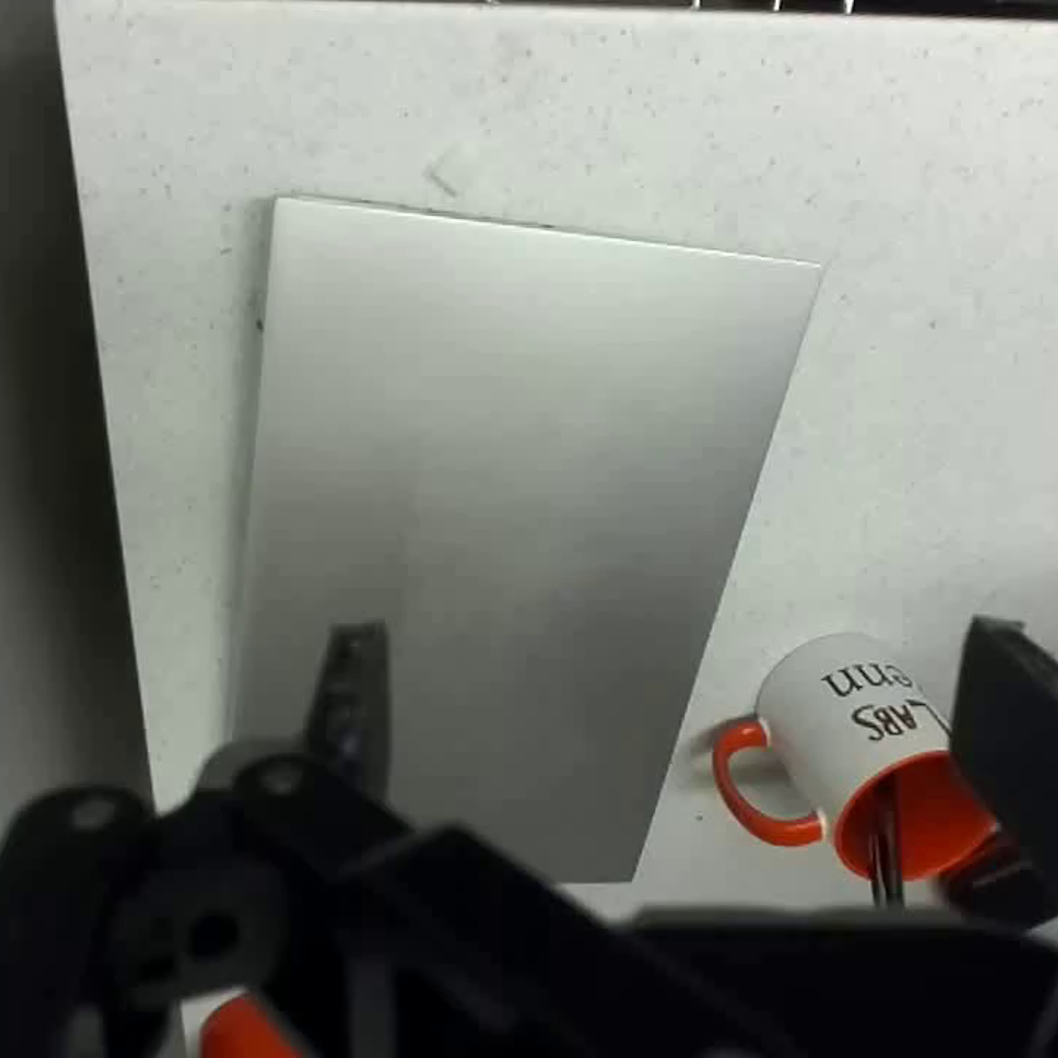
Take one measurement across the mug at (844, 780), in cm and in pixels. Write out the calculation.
Real size: about 10.6 cm
Opposite edges: (765, 840), (938, 710)
Size in pixels = sqrt((938 - 765)^2 + (840 - 710)^2) = 216 px
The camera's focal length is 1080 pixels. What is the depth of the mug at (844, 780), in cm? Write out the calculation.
Depth = focal length * real size / size in pixels = 1080 * 10.6 / 216 = 53.0 cm
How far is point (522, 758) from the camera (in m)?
0.565
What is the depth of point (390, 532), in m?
0.492
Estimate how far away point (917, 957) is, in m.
0.091
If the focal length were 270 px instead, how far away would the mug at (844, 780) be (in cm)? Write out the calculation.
Depth = focal length * real size / size in pixels = 270 * 10.6 / 216 = 13.2 cm
